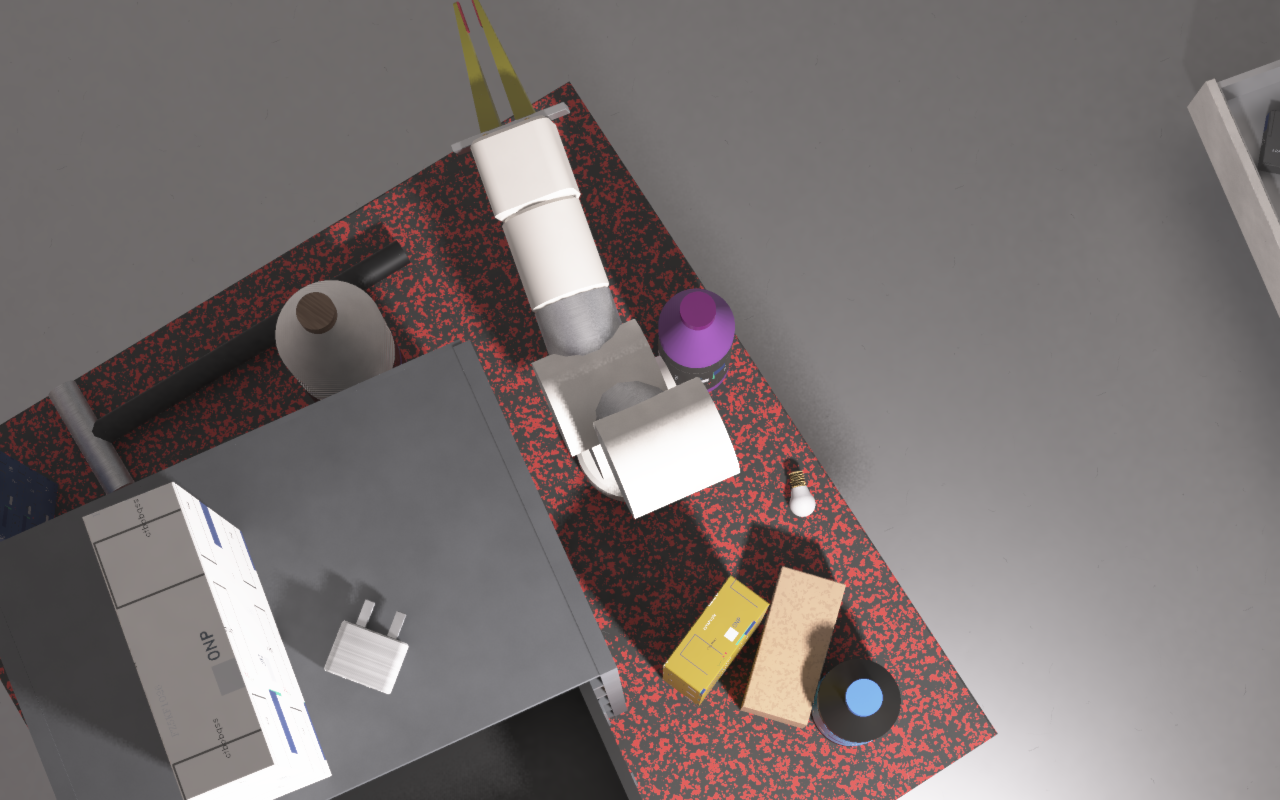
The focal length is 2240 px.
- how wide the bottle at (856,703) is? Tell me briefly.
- Around 8 cm across.
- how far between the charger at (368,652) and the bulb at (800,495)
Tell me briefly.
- Somewhere around 63 cm.
